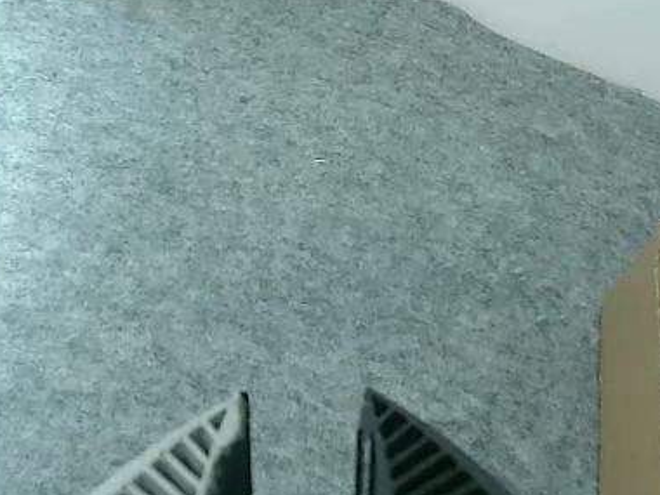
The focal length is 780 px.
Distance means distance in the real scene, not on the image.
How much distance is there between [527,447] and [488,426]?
0.016 meters

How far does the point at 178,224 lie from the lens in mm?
330

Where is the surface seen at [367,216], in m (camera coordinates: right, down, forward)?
(0.017, -0.014, 0.356)

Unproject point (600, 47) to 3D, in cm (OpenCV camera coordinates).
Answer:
(17.0, -12.5, 50.7)

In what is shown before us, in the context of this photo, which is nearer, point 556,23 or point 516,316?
point 516,316

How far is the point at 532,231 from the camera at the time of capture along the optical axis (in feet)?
1.184

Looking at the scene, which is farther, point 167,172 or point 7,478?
point 167,172

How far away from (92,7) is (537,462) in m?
0.305

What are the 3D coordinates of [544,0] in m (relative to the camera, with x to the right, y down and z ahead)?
(0.134, -0.153, 0.504)

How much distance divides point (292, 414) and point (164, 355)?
52 millimetres

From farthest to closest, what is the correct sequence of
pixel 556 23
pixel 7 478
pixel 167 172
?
pixel 556 23, pixel 167 172, pixel 7 478

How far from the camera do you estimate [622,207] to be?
15.08 inches

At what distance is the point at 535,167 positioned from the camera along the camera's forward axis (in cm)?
39.3

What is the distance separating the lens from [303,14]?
44.9 cm

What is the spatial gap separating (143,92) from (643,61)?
12.32 inches

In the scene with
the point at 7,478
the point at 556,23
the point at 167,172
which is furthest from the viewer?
the point at 556,23

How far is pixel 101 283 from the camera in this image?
0.302m

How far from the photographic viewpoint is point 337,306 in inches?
12.63

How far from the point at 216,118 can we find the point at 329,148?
55mm

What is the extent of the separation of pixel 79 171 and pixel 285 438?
0.146 meters

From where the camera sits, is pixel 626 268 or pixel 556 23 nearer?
pixel 626 268

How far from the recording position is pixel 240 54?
0.413 metres

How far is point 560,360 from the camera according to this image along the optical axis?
31.9cm
